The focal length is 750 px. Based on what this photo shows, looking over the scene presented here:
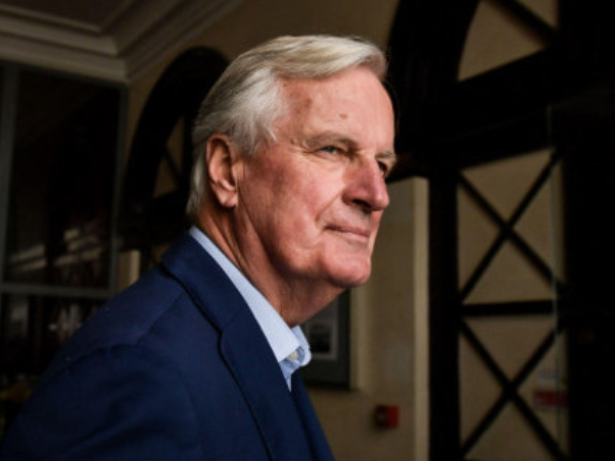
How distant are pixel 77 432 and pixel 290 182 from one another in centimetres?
49

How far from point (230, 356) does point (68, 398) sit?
0.21 m

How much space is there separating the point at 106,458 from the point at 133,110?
577 centimetres

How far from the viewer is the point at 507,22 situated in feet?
9.74

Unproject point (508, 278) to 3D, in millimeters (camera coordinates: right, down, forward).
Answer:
(770, 183, 2842)

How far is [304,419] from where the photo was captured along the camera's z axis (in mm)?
1164

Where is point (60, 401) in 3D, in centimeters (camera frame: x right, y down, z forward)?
(-27, 19, 83)

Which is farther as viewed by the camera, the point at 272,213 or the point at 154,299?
the point at 272,213

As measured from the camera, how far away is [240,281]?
1.14 m

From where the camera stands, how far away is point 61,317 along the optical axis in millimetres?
6062

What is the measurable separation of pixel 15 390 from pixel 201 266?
5.19 m

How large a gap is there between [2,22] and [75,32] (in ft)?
1.81

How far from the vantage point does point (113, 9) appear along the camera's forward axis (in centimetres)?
571

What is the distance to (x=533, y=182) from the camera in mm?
2752

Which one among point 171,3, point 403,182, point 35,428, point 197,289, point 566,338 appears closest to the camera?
point 35,428

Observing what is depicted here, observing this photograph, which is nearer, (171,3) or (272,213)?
(272,213)

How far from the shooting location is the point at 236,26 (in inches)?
191

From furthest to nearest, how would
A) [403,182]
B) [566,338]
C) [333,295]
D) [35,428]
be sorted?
[403,182] → [566,338] → [333,295] → [35,428]

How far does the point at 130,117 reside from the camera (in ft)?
20.8

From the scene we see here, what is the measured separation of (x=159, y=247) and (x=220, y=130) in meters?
4.66

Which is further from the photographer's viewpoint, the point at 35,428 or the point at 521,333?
the point at 521,333

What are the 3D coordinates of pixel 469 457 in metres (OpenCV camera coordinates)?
(0.64, 0.90, 2.95)

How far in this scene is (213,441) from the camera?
2.83ft
